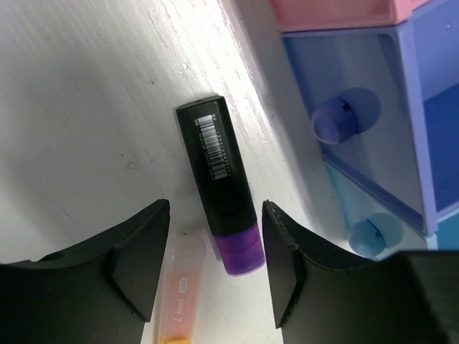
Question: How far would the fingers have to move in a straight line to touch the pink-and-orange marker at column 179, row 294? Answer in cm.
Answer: 6.7 cm.

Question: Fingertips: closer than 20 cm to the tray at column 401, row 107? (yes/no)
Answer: Yes

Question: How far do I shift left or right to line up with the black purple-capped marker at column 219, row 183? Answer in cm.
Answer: From here, 0.3 cm right.

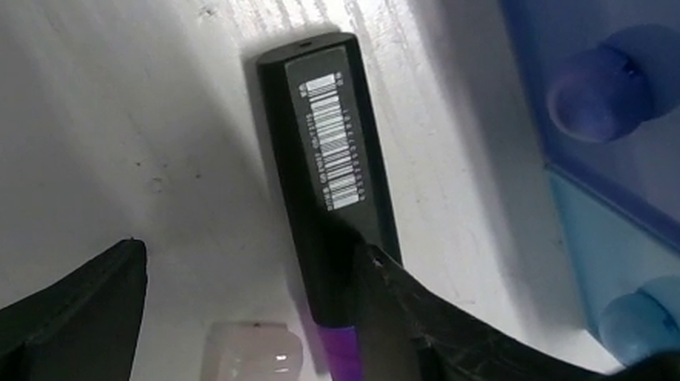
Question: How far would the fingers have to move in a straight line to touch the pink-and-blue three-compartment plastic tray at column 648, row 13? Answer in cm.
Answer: 9.7 cm.

